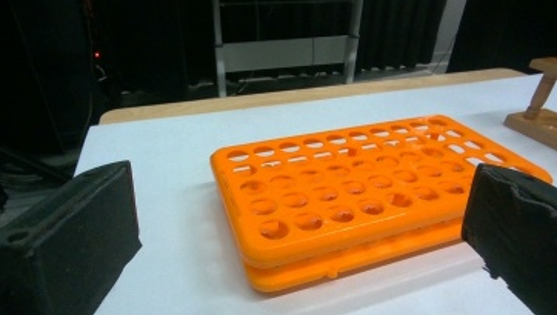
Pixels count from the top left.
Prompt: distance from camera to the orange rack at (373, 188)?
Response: roughly 24.0cm

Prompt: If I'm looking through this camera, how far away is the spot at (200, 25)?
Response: roughly 203.7cm

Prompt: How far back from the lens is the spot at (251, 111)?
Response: roughly 46.4cm

